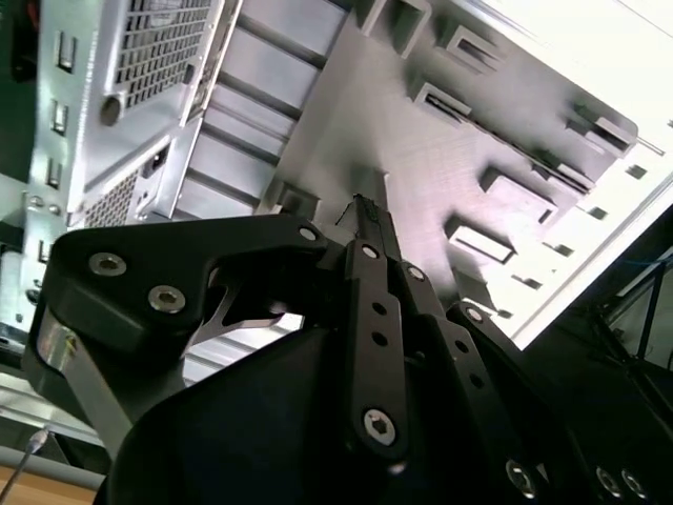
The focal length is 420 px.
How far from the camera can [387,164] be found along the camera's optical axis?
31.1 centimetres

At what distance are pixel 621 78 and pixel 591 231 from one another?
0.12 m

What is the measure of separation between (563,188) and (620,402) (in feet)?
5.90

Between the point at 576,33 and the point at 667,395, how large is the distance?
1.18 metres

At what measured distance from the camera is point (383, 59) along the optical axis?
10.75 inches

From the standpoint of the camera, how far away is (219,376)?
0.07 m

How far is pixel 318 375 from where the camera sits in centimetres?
8.0

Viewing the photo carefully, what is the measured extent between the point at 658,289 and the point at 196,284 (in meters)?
1.43

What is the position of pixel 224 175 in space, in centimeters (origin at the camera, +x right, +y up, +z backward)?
(-8.7, 5.8, -32.8)

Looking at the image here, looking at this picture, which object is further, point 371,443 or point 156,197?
point 156,197

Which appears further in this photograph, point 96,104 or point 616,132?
point 616,132

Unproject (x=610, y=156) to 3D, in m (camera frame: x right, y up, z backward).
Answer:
(0.201, 0.068, -0.301)

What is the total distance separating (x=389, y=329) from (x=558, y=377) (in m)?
1.75

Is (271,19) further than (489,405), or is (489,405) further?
(271,19)

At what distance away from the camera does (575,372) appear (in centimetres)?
154.1

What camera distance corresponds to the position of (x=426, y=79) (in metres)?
0.28

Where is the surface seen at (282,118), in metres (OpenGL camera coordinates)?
(-0.038, 0.095, -0.302)

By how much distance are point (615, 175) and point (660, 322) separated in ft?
4.23

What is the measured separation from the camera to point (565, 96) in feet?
0.92

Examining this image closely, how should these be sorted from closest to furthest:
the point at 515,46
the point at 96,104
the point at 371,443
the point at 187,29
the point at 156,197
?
the point at 371,443
the point at 96,104
the point at 187,29
the point at 515,46
the point at 156,197

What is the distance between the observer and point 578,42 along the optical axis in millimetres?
267

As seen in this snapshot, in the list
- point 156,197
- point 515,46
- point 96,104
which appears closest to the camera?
point 96,104

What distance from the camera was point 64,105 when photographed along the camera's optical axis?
0.13 metres
